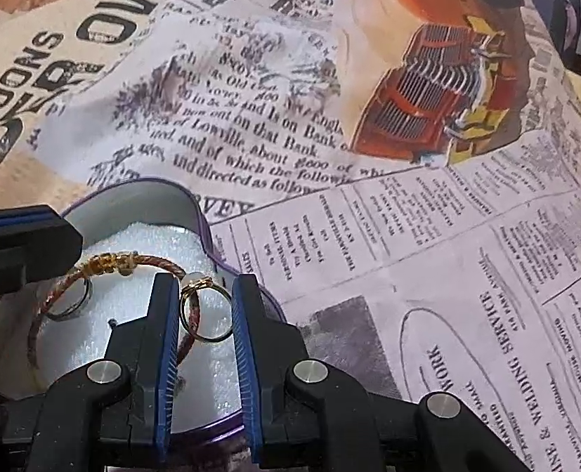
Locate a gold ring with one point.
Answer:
(204, 314)

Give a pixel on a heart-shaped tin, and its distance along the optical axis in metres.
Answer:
(142, 210), 0.154 metres

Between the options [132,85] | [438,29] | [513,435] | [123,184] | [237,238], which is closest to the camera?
[513,435]

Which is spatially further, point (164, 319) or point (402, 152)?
point (402, 152)

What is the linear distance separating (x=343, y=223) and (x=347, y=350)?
5.6 cm

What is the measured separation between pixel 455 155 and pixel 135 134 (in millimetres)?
169

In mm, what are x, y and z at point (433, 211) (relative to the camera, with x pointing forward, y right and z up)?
(187, 64, 10)

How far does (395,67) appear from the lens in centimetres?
27.0

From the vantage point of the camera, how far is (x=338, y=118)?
0.227 meters

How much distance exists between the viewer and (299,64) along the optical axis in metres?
0.245

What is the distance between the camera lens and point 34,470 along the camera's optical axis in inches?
1.98

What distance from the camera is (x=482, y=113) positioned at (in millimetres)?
257

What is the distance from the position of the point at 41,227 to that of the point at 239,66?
163mm

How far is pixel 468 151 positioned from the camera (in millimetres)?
226

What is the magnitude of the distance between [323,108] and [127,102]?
0.103 meters

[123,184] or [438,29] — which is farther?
[438,29]

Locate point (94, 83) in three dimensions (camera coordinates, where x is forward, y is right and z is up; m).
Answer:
(0.204, -0.103, 0.081)

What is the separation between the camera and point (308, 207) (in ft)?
0.611

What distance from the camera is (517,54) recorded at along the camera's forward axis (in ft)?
1.055
